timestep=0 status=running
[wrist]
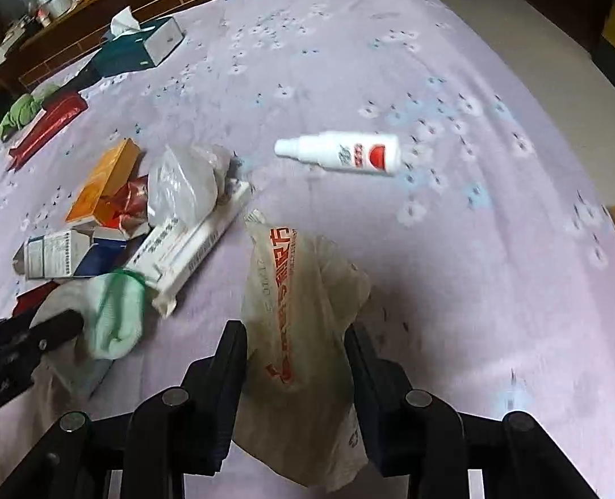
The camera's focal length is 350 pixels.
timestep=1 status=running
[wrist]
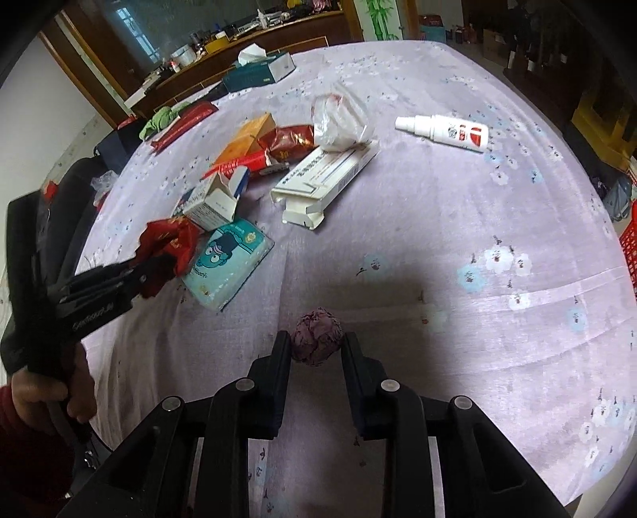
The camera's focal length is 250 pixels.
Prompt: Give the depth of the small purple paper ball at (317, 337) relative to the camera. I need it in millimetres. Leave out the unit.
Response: 108

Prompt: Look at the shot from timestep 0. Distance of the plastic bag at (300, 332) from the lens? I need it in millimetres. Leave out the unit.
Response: 114

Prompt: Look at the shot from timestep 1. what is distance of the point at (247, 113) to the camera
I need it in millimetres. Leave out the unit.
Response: 344

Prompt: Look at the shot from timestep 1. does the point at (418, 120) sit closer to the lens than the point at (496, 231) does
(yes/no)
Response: No.

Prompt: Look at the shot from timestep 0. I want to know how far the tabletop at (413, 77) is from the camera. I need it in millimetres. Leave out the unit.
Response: 307

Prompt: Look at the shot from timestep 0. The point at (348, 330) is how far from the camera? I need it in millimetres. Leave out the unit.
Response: 114

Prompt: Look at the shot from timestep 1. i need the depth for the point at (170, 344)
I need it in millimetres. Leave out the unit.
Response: 191

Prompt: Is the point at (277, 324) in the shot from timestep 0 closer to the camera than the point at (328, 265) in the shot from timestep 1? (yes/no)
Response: Yes.

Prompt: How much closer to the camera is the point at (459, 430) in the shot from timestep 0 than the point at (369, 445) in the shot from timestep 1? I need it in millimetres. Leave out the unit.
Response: 54

